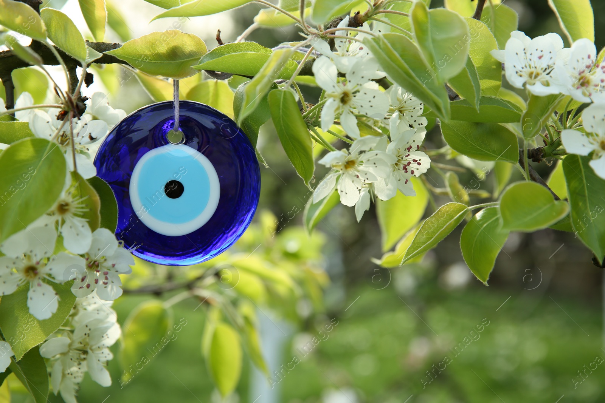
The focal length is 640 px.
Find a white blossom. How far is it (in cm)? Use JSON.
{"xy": [349, 93], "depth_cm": 26.0}
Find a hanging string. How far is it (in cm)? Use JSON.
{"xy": [176, 105], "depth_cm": 27.8}
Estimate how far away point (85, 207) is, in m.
0.256
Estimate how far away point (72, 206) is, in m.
0.256
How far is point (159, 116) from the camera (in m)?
0.282
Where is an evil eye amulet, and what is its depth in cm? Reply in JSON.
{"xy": [180, 183], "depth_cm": 27.7}
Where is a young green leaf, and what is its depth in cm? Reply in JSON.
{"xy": [242, 60], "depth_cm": 27.1}
